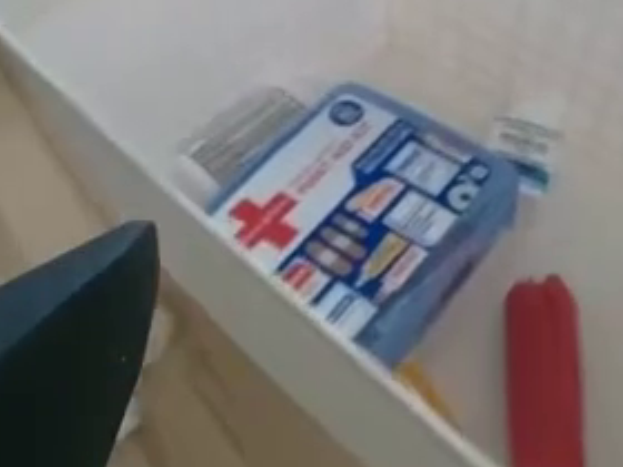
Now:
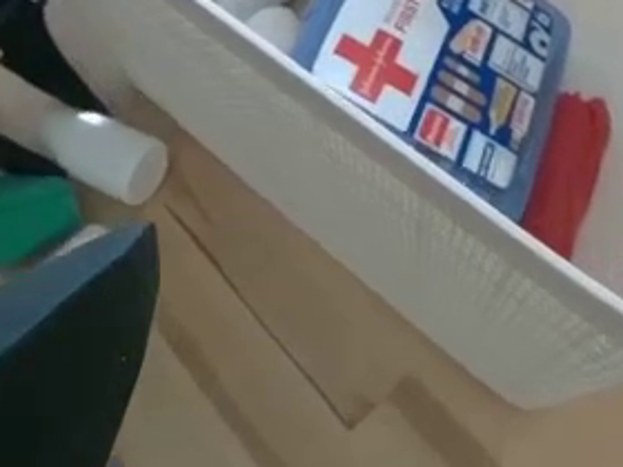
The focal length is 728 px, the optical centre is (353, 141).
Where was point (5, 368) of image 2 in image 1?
on the gripper
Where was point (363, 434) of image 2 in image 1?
out of view
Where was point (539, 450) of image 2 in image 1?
out of view
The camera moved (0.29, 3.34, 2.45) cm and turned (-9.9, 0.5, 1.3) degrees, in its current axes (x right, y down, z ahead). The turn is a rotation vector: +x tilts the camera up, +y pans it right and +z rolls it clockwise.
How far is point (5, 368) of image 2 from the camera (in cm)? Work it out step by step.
In image 1: it moves with the camera, so can't triangulate
Estimated depth: about 6.7 cm
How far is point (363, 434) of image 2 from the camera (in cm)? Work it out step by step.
In image 1: out of view, so can't triangulate
Estimated depth: about 34.8 cm
